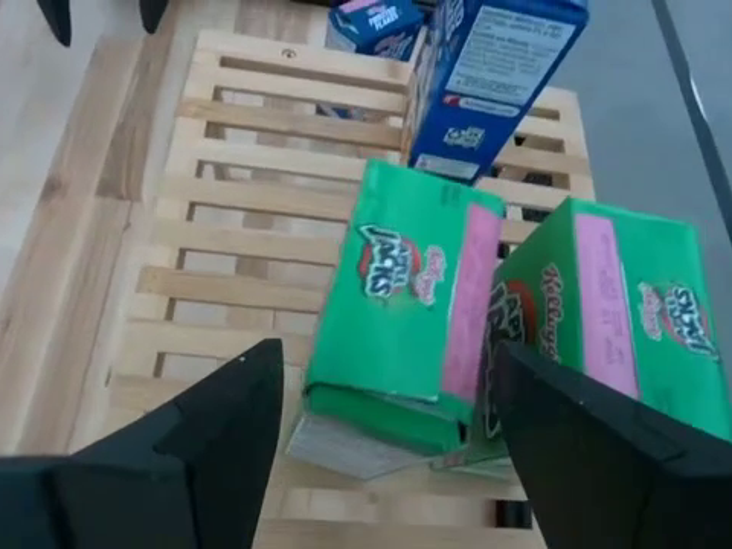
**depth of the spot at pixel 41,86**
47.9 centimeters

**How far apart are the spot at pixel 458,104 and the spot at pixel 19,519 in real space, point to point?**
24.5 centimeters

**At what distance from the camera does the spot at pixel 325,351 appear?**
11.9 centimeters

**Based on this photo, what's the distance between the spot at pixel 723,485 and the spot at pixel 325,351?**
8.3 centimeters

**The spot at pixel 157,346 and the spot at pixel 41,86: distance?**
40.7 centimeters

**I'd like to know which is nearer the camera: the spot at pixel 19,519 or the spot at pixel 458,104.**
The spot at pixel 19,519

**What is the distance between the camera and the spot at pixel 723,485?**
4.9 centimeters

